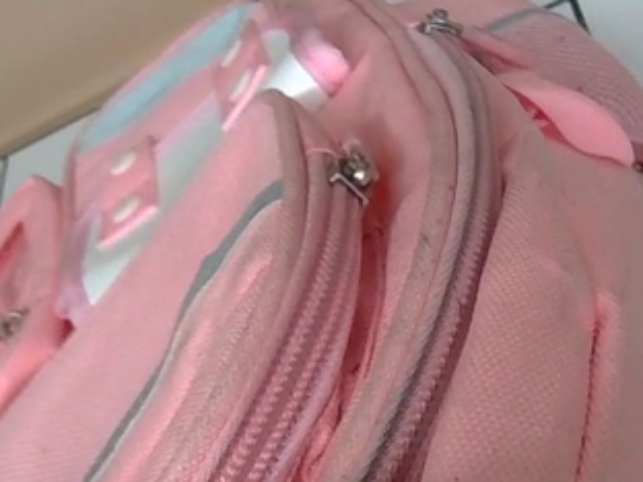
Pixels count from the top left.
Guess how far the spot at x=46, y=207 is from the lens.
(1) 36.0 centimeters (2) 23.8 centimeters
(1)
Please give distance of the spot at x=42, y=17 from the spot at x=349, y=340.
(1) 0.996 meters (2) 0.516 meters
(2)
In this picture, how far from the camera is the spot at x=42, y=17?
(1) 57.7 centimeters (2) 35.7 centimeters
(1)
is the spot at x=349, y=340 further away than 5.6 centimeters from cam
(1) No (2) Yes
(2)
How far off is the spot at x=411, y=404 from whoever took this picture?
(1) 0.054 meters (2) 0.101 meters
(2)
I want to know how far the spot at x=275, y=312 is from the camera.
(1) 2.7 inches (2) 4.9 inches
(2)
